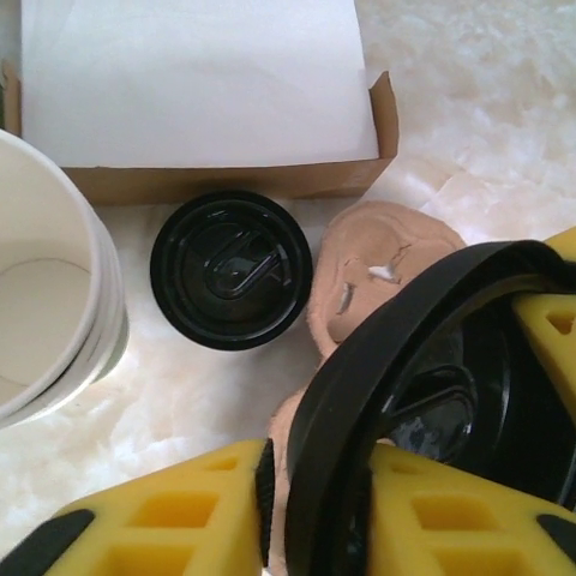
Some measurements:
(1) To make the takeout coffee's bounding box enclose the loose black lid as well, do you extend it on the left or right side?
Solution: right
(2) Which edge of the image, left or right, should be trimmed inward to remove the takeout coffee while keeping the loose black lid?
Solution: left
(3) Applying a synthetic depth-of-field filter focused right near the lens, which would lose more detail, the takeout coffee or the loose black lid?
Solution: the takeout coffee
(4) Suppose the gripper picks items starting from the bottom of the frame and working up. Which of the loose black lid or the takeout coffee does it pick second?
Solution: the takeout coffee
